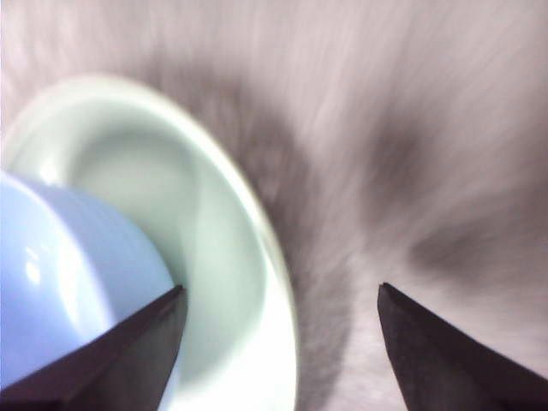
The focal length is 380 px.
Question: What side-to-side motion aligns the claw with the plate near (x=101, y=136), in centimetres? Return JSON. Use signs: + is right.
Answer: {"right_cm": -8.4}

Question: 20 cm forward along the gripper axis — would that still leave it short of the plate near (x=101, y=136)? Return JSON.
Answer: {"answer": false}

